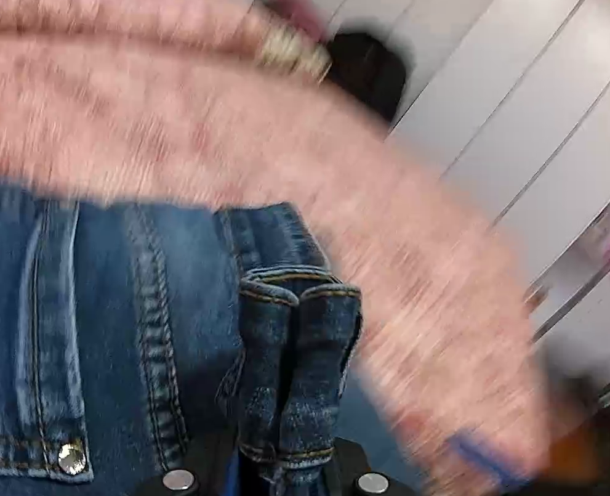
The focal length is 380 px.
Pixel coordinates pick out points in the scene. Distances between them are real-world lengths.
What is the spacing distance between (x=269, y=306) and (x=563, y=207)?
2347 millimetres

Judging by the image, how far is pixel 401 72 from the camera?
76.78 inches

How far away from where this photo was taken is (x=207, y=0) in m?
0.795

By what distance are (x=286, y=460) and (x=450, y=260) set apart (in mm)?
506

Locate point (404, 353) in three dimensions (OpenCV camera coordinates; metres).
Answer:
(0.075, 0.076, 0.267)

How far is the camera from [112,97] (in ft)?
1.178

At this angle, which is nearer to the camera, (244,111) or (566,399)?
(244,111)

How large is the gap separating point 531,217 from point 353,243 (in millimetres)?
2048

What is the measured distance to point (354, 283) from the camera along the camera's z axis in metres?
0.302

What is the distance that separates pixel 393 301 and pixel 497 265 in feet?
1.595

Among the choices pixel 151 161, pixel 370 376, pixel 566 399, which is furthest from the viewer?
pixel 566 399

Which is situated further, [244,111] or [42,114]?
[244,111]

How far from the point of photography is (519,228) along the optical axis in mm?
1995

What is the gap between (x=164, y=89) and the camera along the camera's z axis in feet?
1.511

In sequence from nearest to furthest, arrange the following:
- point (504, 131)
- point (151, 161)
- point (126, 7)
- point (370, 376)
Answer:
point (370, 376) → point (151, 161) → point (126, 7) → point (504, 131)

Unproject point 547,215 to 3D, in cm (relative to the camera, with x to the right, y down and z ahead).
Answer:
(142.0, -25.3, 189.6)

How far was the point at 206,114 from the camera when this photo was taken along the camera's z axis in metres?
0.453

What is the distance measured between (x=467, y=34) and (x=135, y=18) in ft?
6.431

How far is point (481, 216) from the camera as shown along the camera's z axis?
3.618ft

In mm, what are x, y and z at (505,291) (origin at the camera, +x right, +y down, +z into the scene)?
(343, 59, 581)

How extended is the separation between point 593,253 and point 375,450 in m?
2.742

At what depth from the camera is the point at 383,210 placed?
51.8cm

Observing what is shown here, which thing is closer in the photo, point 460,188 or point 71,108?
point 71,108
